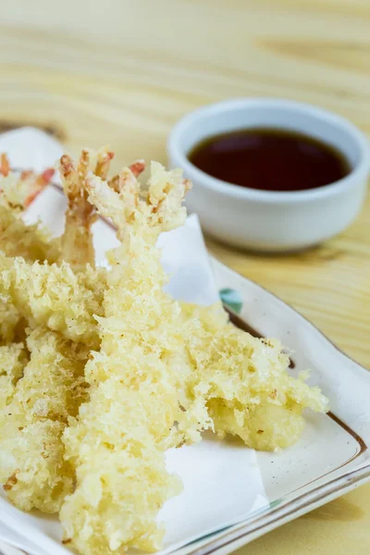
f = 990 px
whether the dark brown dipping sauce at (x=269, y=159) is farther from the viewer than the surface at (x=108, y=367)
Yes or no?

Yes.

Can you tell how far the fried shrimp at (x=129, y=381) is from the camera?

28.5 cm.

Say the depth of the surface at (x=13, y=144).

43.6 cm.

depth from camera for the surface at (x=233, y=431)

30.0 cm.

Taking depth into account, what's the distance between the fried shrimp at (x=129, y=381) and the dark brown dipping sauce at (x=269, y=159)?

17.8 cm.

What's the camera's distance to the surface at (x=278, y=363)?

30.5 cm.

